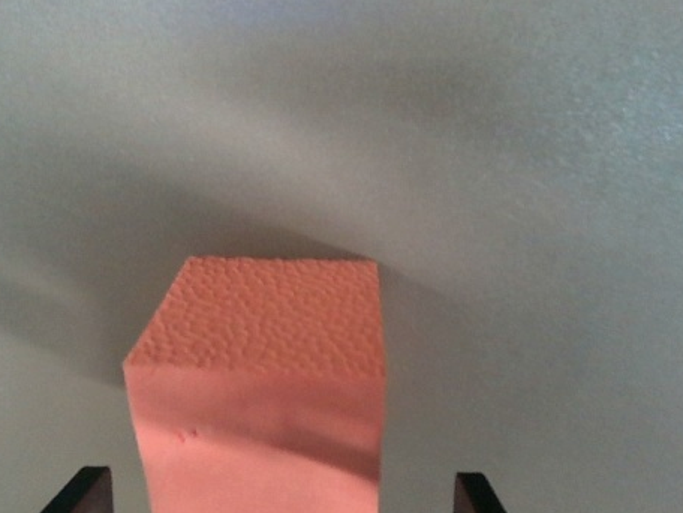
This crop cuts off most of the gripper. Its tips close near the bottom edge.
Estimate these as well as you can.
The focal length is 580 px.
Distance from the claw tips to the orange block is estimated at 5.4 cm.
